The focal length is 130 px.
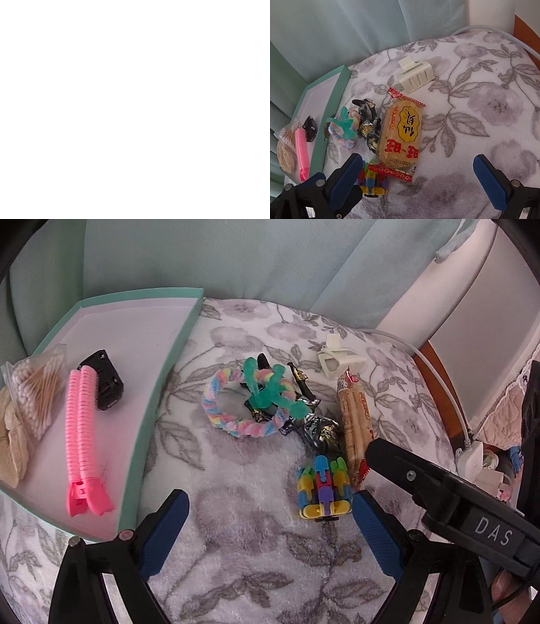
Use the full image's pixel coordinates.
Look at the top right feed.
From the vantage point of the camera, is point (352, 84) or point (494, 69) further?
point (352, 84)

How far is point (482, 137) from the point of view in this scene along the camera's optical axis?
0.426 ft

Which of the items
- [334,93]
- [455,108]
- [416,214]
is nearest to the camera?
[416,214]

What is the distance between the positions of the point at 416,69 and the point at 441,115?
7.4 cm

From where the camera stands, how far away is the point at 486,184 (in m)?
0.07

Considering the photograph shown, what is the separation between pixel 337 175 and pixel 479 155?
0.344 feet

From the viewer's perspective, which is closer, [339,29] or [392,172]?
[392,172]

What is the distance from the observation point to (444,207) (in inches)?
4.23

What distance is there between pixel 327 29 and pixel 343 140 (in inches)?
10.04

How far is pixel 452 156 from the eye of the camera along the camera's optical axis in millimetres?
134

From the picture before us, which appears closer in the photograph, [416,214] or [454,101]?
[416,214]

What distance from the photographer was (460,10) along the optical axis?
0.650 ft

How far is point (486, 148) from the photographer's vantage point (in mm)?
122

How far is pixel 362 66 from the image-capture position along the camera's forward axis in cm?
30.9

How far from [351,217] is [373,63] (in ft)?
1.01

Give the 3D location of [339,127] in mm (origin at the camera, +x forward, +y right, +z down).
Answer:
(212, -115, 29)

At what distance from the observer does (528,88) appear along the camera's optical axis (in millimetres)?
128

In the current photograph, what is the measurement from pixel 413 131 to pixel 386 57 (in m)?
0.20

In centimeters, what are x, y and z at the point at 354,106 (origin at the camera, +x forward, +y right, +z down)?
(24.0, -9.5, -0.6)

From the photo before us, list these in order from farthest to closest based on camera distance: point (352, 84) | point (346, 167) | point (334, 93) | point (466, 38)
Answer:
1. point (352, 84)
2. point (334, 93)
3. point (466, 38)
4. point (346, 167)

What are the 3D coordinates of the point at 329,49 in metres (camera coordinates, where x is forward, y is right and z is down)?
(0.290, -0.201, -0.158)

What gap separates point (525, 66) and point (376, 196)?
28.7 cm

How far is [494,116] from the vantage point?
0.14 meters
